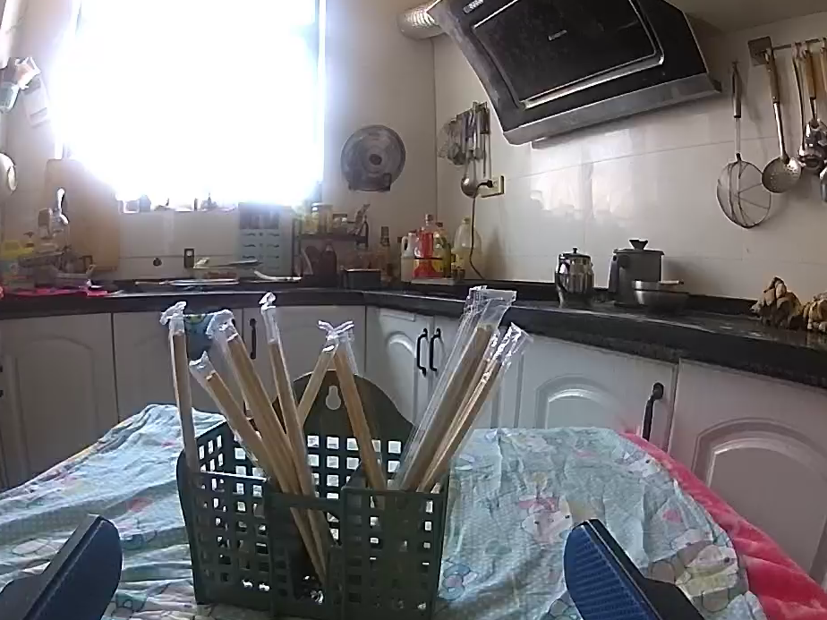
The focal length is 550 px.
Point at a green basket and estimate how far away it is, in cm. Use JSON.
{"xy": [384, 554], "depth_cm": 32.9}
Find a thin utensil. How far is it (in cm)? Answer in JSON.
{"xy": [782, 171], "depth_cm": 87.6}
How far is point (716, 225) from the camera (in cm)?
109.6
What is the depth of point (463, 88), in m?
2.157
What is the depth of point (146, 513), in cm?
51.0
